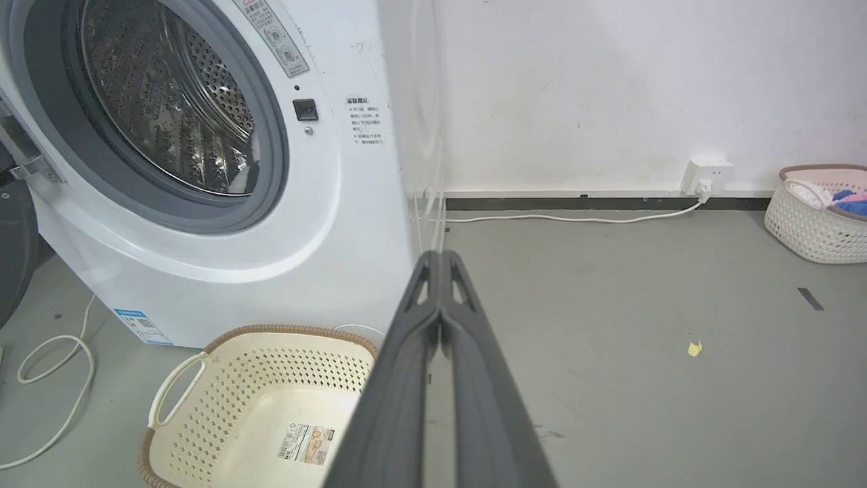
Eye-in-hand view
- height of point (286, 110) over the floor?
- 477 mm
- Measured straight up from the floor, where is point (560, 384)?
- 0 mm
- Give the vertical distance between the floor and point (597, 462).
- 0 mm
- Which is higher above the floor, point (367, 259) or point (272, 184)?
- Point (272, 184)
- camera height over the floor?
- 584 mm
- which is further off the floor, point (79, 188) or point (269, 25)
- Point (269, 25)
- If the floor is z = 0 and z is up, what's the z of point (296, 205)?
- 359 mm
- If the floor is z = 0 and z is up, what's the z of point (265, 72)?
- 514 mm
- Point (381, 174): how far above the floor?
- 412 mm
